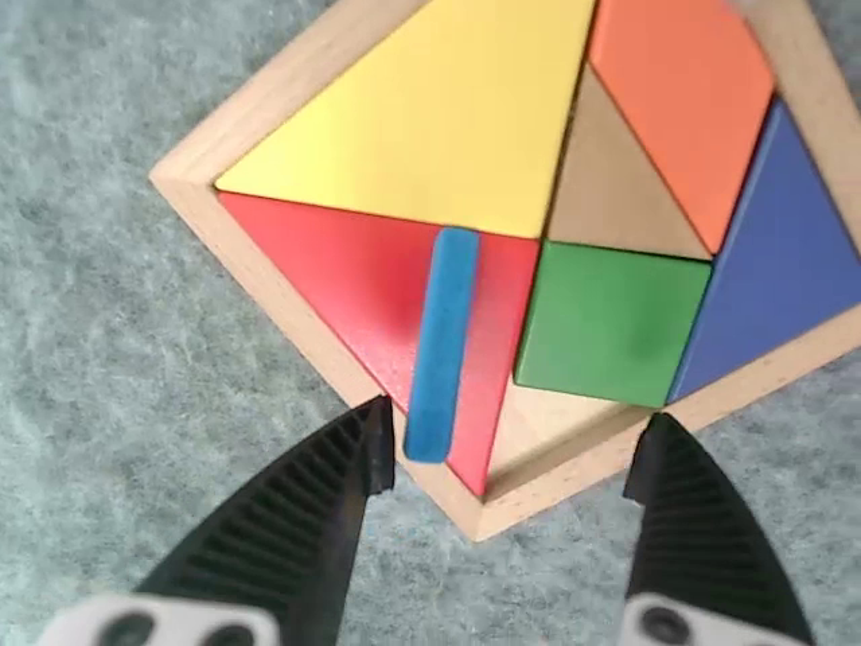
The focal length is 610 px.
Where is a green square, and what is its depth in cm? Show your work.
Pixel: (611, 316)
Edge pixels: (529, 310), (687, 336)
Size in the image = √((687 − 529)² + (336 − 310)²) = 160 px
Physical size ≈ 3.9 cm
Depth = focal length × physical size ÷ size in the image = 610 × 3.9 ÷ 160 = 14.9 cm
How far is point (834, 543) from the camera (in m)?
0.169
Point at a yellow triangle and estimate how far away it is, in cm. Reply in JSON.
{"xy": [440, 128], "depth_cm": 13.3}
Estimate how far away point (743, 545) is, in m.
0.089
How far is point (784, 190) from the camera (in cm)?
13.3
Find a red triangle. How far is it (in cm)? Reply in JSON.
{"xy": [357, 265], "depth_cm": 14.6}
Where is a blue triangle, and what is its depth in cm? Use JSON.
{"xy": [787, 265], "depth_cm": 13.9}
